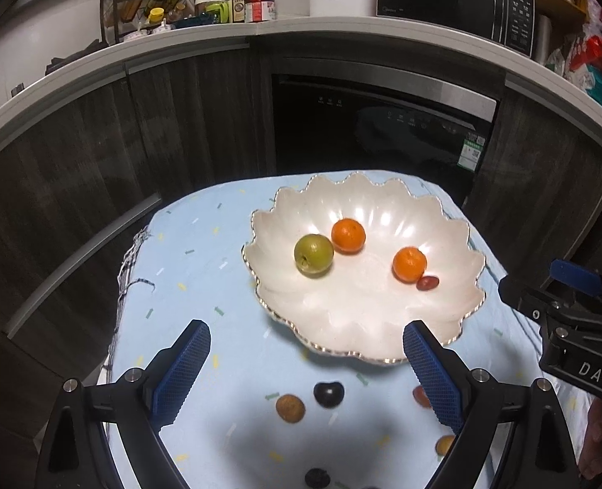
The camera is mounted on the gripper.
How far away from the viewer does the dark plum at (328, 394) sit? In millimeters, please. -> approximately 198 mm
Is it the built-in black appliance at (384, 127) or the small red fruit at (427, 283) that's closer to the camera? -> the small red fruit
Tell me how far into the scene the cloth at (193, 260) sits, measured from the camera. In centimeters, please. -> approximately 33.8 cm
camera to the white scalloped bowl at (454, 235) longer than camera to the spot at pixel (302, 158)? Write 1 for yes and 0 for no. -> 0
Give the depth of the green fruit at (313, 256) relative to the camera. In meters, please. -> approximately 0.290 m
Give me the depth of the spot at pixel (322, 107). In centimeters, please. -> approximately 59.7 cm
